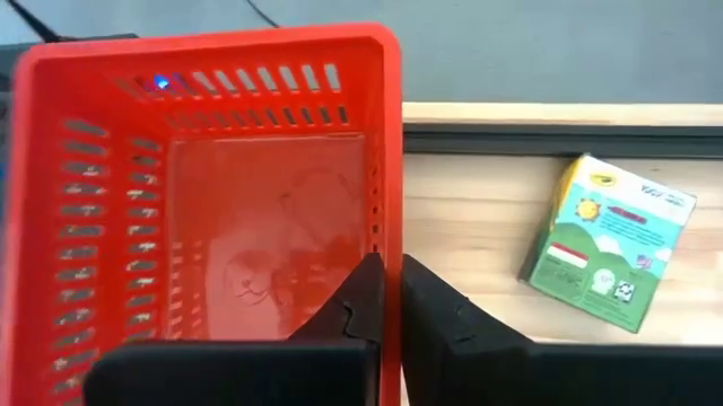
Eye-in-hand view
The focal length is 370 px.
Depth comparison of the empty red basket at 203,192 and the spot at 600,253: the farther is the spot at 600,253.
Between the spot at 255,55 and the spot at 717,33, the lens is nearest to the spot at 255,55.
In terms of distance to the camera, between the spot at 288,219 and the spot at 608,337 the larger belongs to the spot at 608,337.
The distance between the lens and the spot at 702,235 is 25 centimeters.
